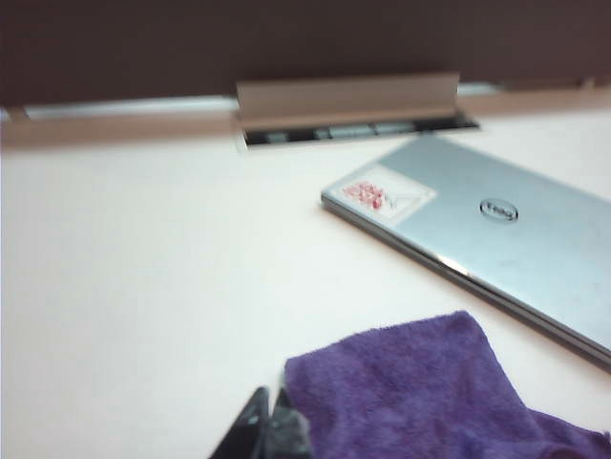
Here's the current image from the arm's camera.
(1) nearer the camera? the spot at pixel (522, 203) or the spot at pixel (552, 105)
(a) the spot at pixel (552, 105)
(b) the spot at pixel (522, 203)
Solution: (b) the spot at pixel (522, 203)
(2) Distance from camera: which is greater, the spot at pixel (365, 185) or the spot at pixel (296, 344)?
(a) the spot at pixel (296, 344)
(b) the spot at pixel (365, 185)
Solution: (b) the spot at pixel (365, 185)
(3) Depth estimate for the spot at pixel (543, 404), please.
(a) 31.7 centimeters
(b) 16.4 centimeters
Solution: (a) 31.7 centimeters
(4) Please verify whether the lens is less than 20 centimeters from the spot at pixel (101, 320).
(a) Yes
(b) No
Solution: (b) No
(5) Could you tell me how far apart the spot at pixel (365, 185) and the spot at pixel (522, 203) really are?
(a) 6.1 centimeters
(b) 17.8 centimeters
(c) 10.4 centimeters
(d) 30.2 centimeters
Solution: (b) 17.8 centimeters
